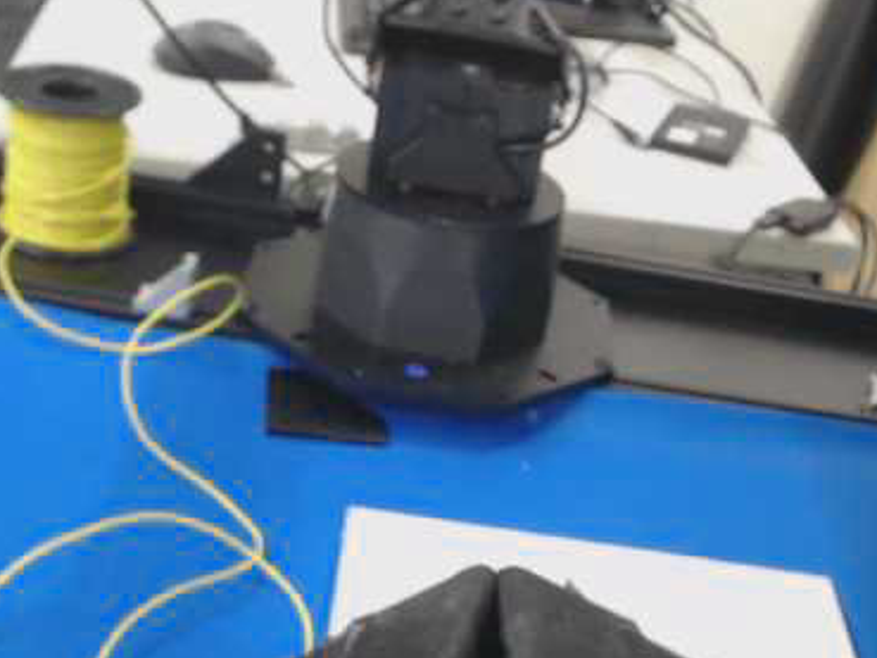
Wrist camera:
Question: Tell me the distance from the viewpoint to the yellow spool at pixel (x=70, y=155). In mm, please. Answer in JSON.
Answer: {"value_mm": 854}

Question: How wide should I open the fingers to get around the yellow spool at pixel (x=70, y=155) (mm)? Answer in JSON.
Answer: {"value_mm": 69}

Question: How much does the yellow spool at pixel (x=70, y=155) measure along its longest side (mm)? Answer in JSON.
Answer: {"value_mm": 108}

